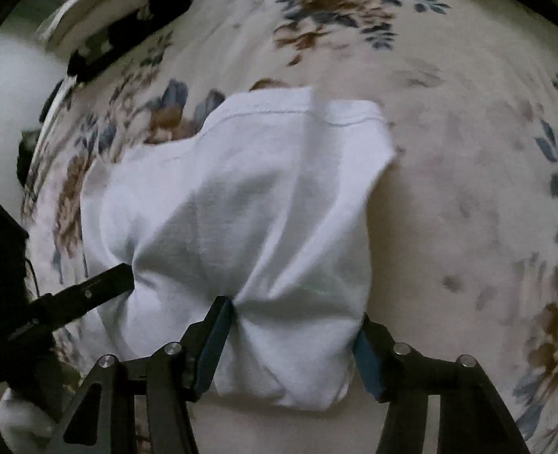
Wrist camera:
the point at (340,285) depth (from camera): 3.6 inches.
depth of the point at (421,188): 5.1 inches.
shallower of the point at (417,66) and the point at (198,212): The point at (198,212).
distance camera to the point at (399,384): 2.2 inches.
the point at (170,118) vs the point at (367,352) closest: The point at (367,352).
